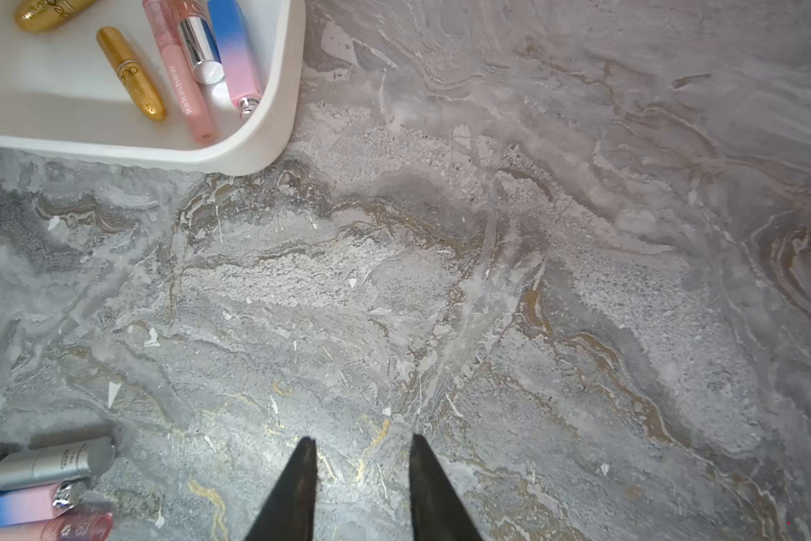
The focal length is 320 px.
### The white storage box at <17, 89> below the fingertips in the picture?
no

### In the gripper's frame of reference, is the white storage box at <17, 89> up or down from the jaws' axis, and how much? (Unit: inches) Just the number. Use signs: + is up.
3.7

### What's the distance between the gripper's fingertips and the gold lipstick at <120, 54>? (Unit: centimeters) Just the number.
29.4

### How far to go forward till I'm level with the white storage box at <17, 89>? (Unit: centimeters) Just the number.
23.1

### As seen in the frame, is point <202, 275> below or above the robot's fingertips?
above

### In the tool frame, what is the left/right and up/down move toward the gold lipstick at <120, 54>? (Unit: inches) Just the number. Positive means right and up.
-6.9, 4.4

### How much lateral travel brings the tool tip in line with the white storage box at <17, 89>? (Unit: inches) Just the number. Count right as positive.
-11.2

